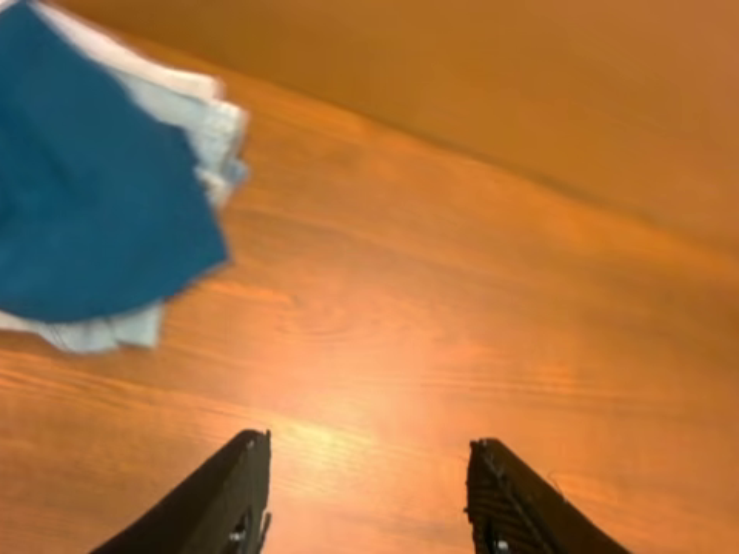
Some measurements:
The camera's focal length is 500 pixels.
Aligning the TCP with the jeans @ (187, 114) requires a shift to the left.
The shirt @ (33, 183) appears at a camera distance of 33.0 centimeters.
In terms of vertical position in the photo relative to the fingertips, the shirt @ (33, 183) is further up.
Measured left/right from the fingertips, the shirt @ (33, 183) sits 22.6 centimeters left.
